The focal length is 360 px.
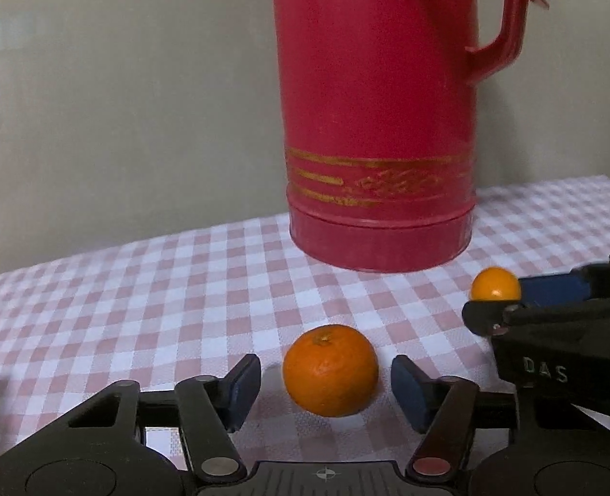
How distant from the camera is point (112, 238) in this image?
357 mm

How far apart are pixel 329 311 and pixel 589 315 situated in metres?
0.147

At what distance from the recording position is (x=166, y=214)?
1.173ft

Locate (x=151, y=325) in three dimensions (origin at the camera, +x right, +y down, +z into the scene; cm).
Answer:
(-10.0, 4.8, 21.5)

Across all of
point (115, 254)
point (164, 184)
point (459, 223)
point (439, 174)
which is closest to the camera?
point (439, 174)

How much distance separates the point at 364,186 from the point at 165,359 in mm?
158

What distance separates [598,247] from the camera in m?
0.244

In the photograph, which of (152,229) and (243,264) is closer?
(243,264)

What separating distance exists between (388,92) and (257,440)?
194 mm

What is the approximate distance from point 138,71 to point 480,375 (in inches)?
14.18

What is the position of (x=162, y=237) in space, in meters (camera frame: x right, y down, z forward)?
(-0.134, -0.011, 0.321)

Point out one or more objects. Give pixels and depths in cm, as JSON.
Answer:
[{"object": "mandarin", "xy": [329, 369], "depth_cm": 13.7}, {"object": "tall red thermos jug", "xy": [376, 105], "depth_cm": 19.6}]

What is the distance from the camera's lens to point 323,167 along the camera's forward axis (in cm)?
23.1

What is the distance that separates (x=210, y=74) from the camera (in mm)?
300

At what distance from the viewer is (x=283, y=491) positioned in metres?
0.052

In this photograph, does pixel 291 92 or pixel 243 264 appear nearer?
pixel 291 92

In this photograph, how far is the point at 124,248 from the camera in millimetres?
313

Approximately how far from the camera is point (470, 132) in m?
0.220
